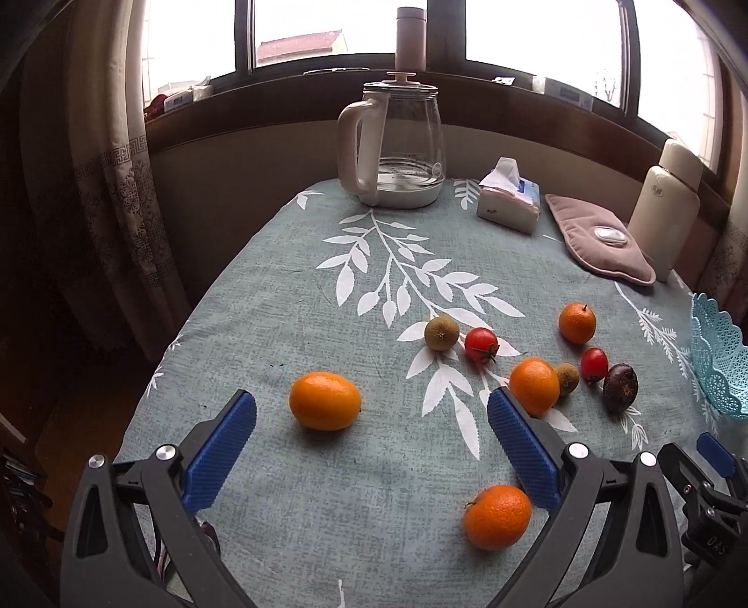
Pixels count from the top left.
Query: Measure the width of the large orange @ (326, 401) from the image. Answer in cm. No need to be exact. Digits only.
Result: 4
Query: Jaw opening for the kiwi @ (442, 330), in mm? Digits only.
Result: 27
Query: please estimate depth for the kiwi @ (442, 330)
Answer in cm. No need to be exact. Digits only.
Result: 21
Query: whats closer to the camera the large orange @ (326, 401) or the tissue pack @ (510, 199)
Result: large orange
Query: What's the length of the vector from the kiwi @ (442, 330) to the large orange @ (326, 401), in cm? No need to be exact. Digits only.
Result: 10
